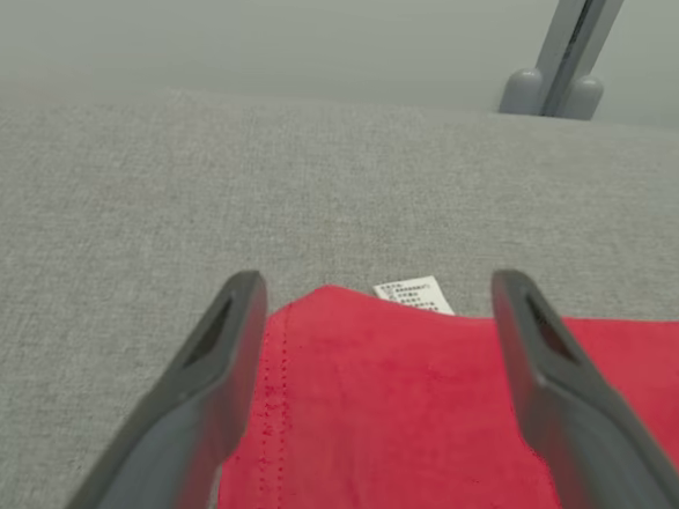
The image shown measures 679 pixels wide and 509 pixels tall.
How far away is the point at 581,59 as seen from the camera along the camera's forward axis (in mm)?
627

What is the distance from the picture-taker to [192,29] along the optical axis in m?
0.608

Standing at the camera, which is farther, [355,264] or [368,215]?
[368,215]

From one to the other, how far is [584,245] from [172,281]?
0.176 m

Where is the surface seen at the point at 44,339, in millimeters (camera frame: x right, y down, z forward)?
(-98, 29, 198)

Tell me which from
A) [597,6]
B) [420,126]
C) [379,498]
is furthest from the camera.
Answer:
[597,6]

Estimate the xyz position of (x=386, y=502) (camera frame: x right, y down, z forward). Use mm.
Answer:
(13, 67, 152)

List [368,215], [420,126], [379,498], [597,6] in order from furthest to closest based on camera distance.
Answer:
[597,6], [420,126], [368,215], [379,498]

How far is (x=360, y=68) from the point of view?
63.7 centimetres

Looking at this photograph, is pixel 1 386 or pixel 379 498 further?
pixel 1 386

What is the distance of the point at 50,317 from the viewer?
0.204 metres

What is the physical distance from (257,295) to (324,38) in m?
0.566

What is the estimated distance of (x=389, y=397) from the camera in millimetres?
170

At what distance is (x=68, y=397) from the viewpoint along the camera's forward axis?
7.22 inches

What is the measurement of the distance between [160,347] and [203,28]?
19.67 inches

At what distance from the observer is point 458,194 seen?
0.878 feet

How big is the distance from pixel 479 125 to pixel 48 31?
1.667 feet

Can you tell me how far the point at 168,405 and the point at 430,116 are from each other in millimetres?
282

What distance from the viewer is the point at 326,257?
0.758 ft

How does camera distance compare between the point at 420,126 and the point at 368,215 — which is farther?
the point at 420,126

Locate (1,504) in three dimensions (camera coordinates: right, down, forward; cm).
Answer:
(-9.2, 6.9, 16.0)

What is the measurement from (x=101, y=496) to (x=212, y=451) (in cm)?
1.8

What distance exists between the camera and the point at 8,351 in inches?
7.65
